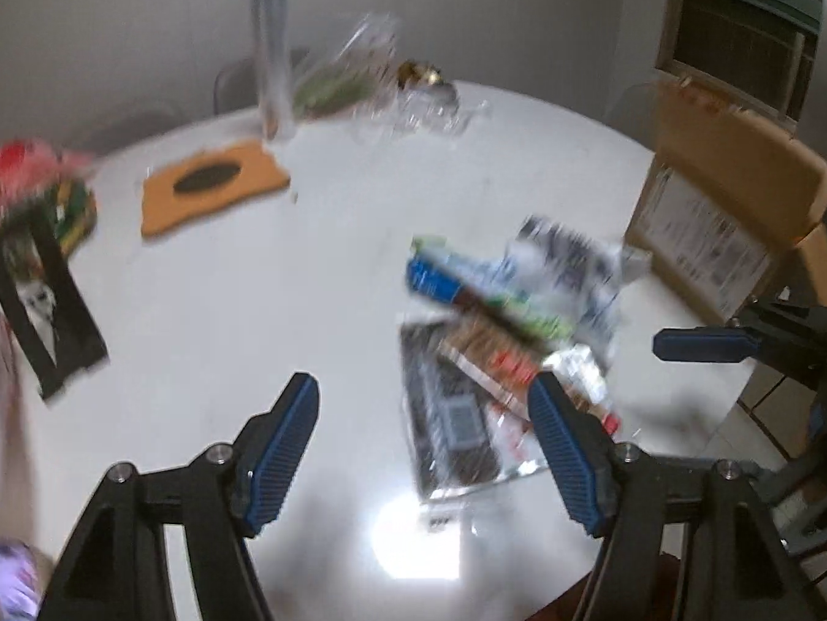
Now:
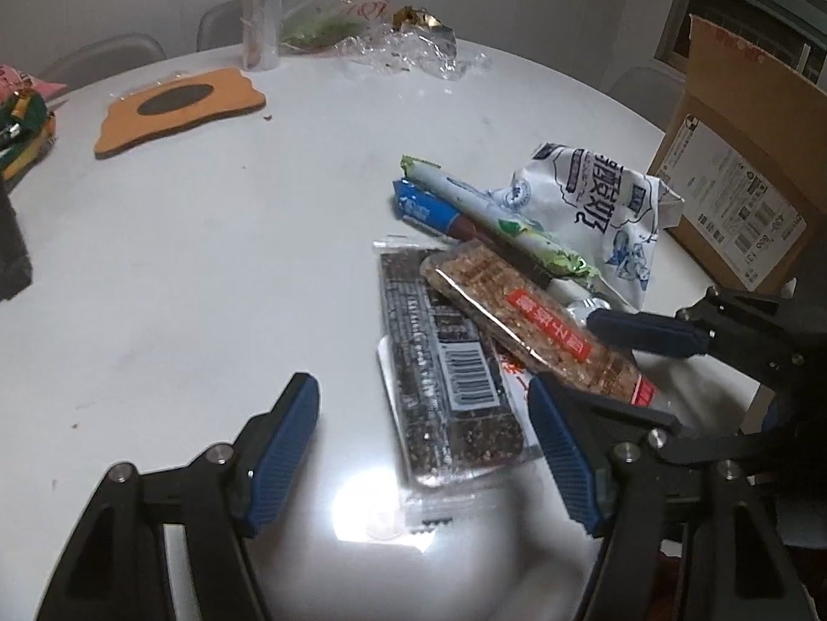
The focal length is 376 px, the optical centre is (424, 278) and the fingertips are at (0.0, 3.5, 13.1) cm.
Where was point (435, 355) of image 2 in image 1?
[440, 407]
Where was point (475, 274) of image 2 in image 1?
[471, 342]
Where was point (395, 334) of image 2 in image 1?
[412, 393]
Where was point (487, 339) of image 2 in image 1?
[480, 392]
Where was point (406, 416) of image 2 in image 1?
[419, 454]
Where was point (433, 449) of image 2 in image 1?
[436, 474]
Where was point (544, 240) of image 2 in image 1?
[523, 312]
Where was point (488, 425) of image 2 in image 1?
[475, 456]
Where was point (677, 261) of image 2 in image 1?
[657, 301]
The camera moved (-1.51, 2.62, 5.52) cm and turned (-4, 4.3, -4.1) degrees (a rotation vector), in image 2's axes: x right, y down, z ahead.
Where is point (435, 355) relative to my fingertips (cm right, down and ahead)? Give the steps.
In image 1: (440, 407)
Lens distortion: small
Without the rotation = (440, 407) rotated by (4, -4.3, 4.1) degrees = (404, 378)
Disparity in x = 404 - 435 = -31 px
Pixels from centre = 404 - 424 = -20 px
Depth = (focal length * move right - pixels from centre * move ahead) / disparity = (376 * (-1.51) - (-20) * 5.52) / (-31) = (-567.76 - (-110.4)) / (-31) = -457.36 / (-31) = 14.8 cm
Right of the camera = (x - centre x) * depth / focal length = (435 - 424) * 14.8 / 376 = 0.4 cm
Down from the camera = (y - centre y) * depth / focal length = (355 - 278) * 14.8 / 376 = 3.0 cm
From the fingertips = (right, down, depth) - fingertips = (0.4, 3.0, 14.8) - (0.0, 3.5, 13.1) = (0.4, -0.5, 1.7) cm
Between the fingers? no
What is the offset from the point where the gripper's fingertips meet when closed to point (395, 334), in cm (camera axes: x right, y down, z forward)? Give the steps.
In image 1: (412, 393)
Lens distortion: too large to triangulate
Estimated depth ~ 15.0 cm
Right of the camera = (x - centre x) * depth / focal length = (395 - 424) * 15.0 / 376 = -1.2 cm
Down from the camera = (y - centre y) * depth / focal length = (334 - 278) * 15.0 / 376 = 2.2 cm
From the fingertips = (right, down, depth) - fingertips = (-1.2, 2.2, 15.0) - (0.0, 3.5, 13.1) = (-1.2, -1.3, 1.9) cm
Between the fingers? no
